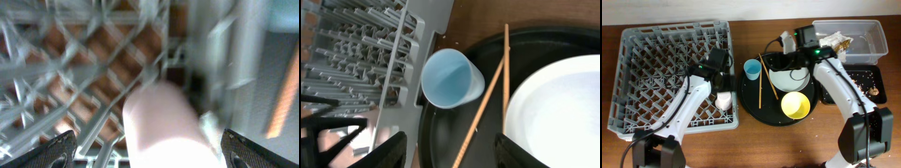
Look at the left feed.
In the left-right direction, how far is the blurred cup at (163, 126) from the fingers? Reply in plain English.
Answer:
Should be 10 mm right.
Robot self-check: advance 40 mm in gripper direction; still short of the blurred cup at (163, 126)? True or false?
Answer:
False
